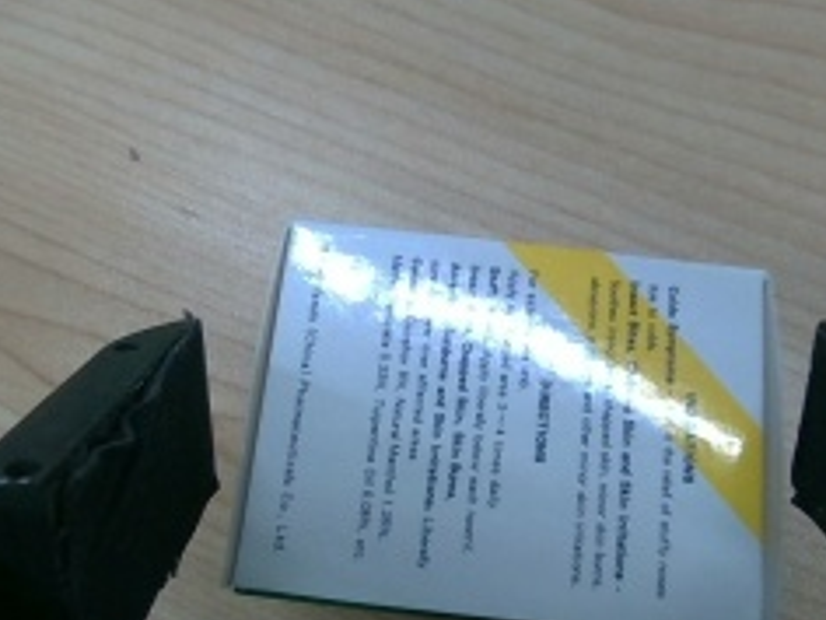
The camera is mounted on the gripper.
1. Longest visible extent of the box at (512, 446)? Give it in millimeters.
About 62 mm.
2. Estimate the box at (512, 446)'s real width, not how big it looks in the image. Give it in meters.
About 0.044 m.
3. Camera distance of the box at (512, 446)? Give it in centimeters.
About 8.9 cm.
